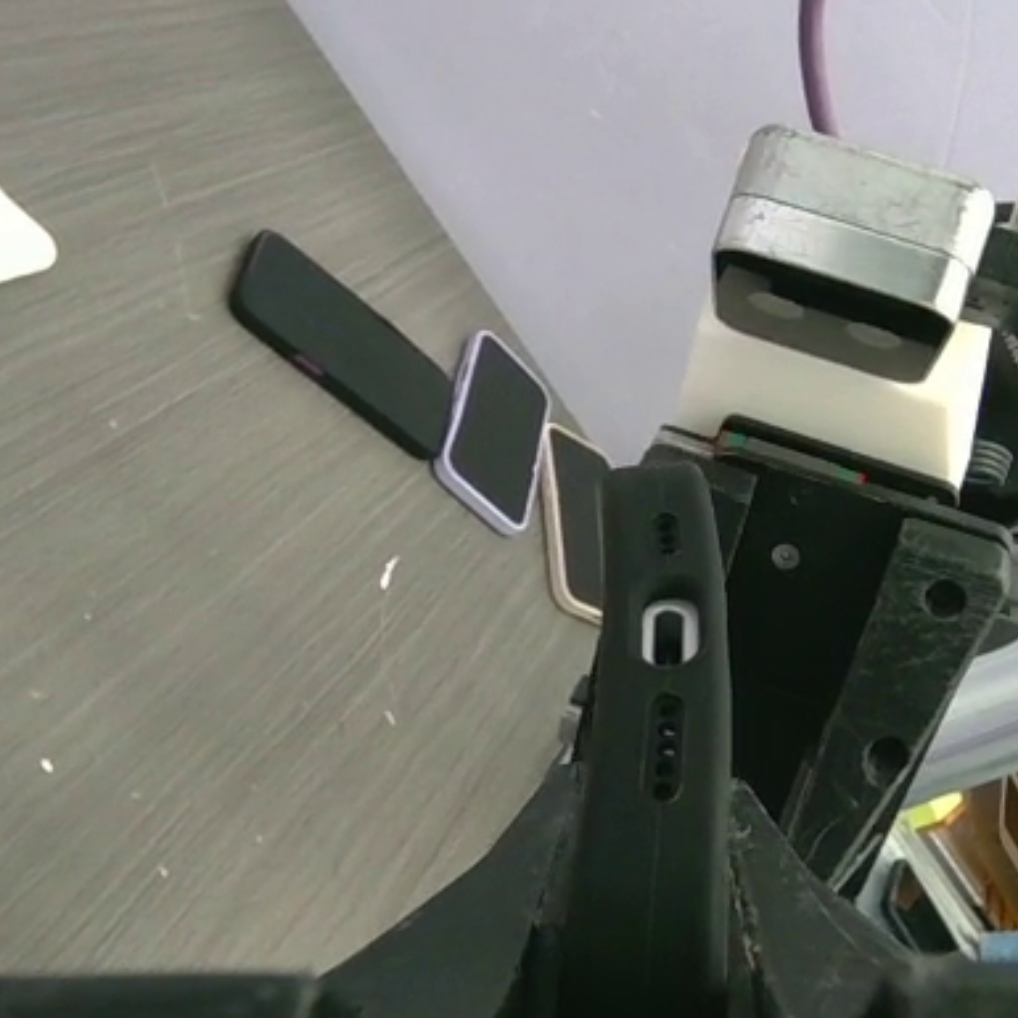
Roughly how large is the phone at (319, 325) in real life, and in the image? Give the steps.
Physical size ≈ 14.8 cm
Opposite edges: (244, 267), (447, 425)
Size in pixels = sqrt((447 - 244)^2 + (425 - 267)^2) = 257 px
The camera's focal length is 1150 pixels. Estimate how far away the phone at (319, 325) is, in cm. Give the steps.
Depth = focal length * physical size / size in pixels = 1150 * 14.8 / 257 = 66.2 cm
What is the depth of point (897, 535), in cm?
21.9
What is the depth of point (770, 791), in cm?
25.0
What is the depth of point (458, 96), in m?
0.809
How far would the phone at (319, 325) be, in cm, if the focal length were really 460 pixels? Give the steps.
Depth = focal length * physical size / size in pixels = 460 * 14.8 / 257 = 26.5 cm
